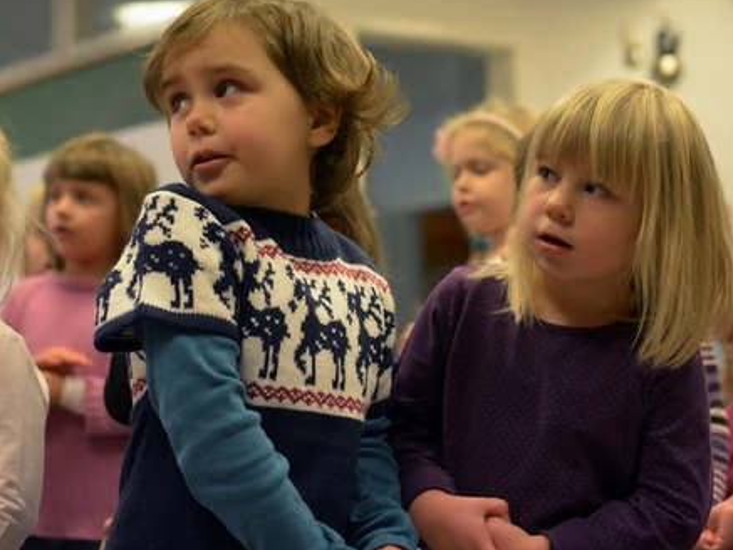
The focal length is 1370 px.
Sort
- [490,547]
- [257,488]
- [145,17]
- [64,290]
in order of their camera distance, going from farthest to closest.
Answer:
[145,17] > [64,290] > [490,547] > [257,488]

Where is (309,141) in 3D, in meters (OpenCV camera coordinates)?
(-0.06, -0.15, 1.54)

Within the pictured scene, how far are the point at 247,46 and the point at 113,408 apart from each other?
474 millimetres

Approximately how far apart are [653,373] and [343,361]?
375 mm

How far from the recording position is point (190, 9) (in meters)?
1.51

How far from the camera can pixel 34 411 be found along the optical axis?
1619 mm

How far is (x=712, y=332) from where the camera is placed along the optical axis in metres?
1.73

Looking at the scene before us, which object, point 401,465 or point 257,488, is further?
point 401,465

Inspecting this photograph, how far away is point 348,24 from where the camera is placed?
5.72 m

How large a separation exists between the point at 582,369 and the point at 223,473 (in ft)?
1.66

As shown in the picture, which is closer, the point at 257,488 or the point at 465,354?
the point at 257,488

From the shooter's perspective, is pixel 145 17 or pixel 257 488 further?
pixel 145 17

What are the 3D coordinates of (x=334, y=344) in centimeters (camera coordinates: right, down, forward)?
(-3, 7, 146)

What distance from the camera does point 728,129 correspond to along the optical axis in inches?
235

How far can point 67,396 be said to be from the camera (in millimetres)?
2699

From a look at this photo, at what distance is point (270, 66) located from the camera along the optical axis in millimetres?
1481

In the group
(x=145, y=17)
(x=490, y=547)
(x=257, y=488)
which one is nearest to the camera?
(x=257, y=488)

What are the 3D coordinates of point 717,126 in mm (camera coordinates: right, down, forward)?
(1474, -633, 5972)

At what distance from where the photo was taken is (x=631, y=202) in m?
1.63

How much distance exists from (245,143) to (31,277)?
1.97 meters

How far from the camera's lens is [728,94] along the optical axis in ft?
19.7

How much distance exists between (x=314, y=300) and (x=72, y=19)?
5.30 meters

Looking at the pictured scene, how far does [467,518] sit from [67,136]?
17.1 feet
